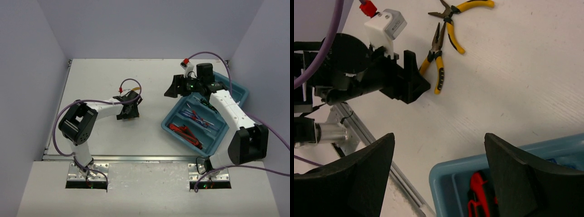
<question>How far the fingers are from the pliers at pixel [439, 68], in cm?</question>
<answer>It's 26.5cm.</answer>
